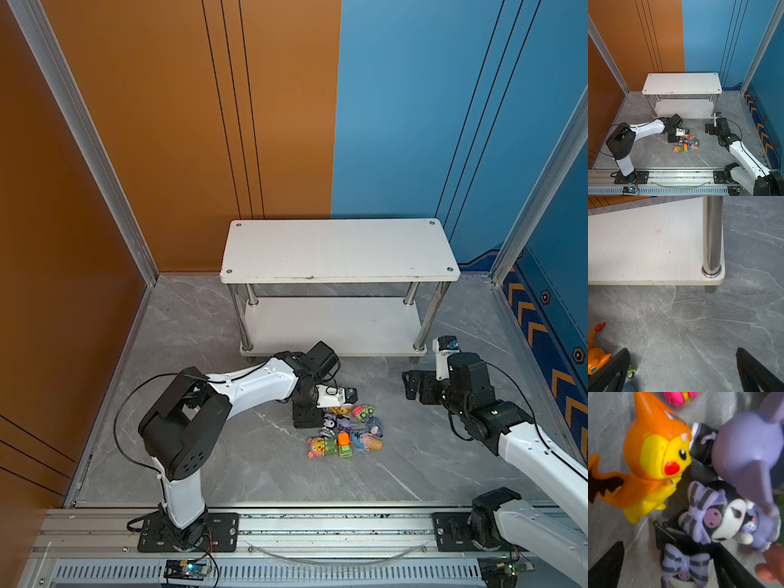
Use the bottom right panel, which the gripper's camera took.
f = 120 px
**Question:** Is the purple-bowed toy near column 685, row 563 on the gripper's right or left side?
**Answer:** Right

